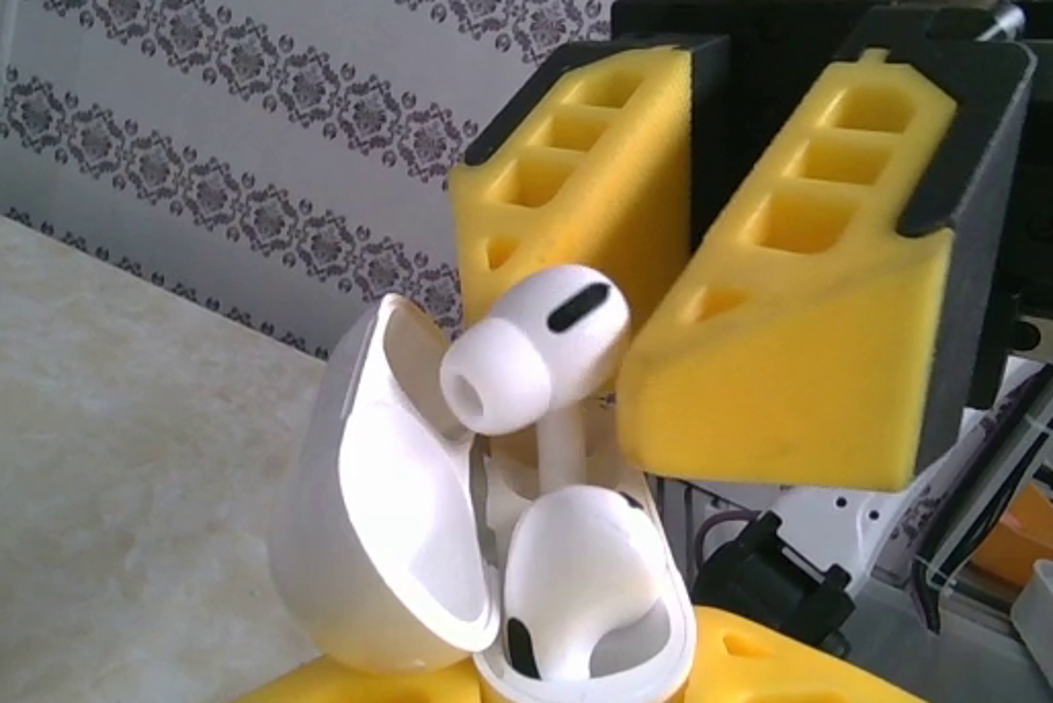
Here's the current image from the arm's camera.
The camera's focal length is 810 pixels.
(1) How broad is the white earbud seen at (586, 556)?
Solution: 0.6 inches
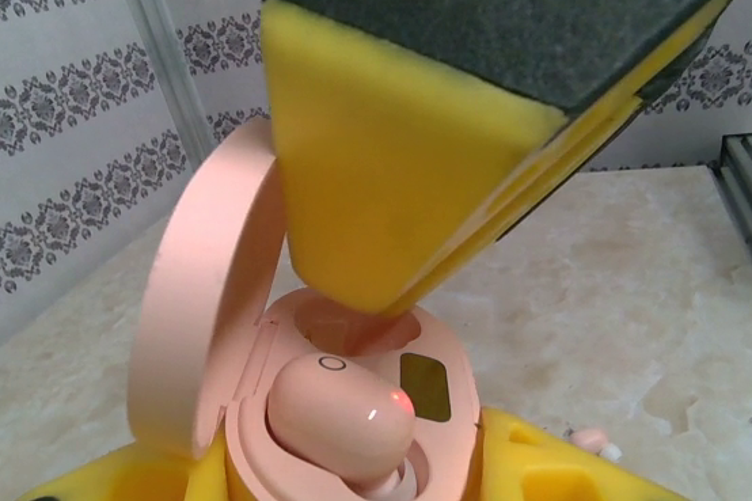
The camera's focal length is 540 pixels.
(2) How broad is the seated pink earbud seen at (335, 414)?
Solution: 0.6 inches
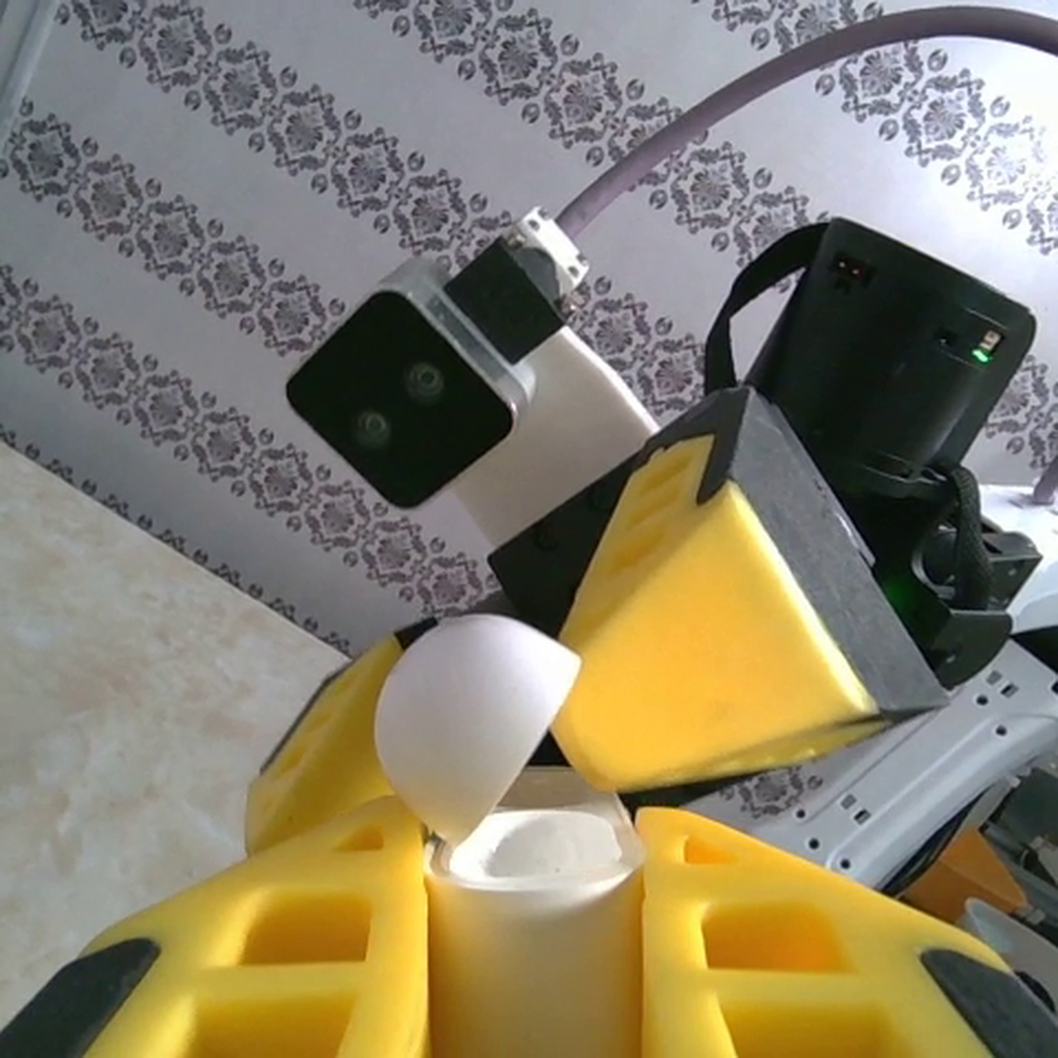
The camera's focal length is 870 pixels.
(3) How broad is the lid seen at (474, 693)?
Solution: 0.6 inches
